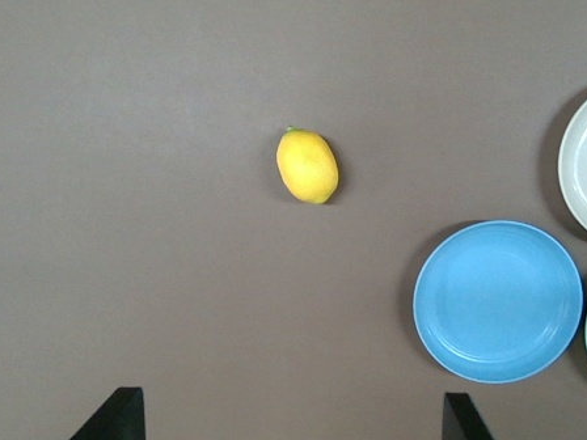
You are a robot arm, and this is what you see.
How far into the scene is the lemon located at (307, 166), counting from the camera? Use inches.
about 21.2 in
Need depth of the point at (429, 174) from the camera. Use inches.
about 23.4 in
Guess how far the point at (224, 343) is from the lens. Use inches.
about 25.5 in
Find the distance between the lemon located at (307, 166) and the point at (388, 49). Use inches.
about 6.9 in
depth of the point at (388, 49)
Use inches.
about 22.9 in
How far does the point at (552, 419) sit from the point at (235, 199)? Use inches.
about 19.0 in
How far into the scene is the point at (126, 318), counting from the camera? Use inches.
about 25.9 in
